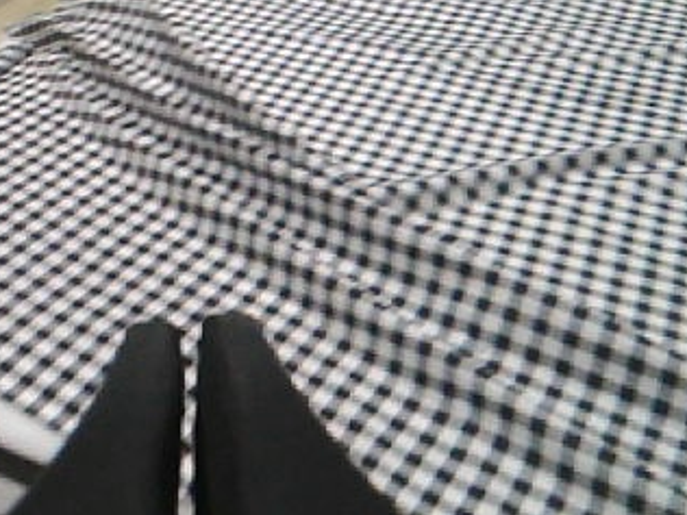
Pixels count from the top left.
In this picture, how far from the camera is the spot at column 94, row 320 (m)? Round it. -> I'd say 0.77 m.
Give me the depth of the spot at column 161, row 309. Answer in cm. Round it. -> It's 78 cm away.
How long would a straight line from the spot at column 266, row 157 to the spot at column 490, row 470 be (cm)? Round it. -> I'd say 35 cm.
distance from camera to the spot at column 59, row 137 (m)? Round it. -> It's about 0.96 m away.
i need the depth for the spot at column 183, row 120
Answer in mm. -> Approximately 985 mm.
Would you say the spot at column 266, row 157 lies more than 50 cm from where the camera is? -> yes
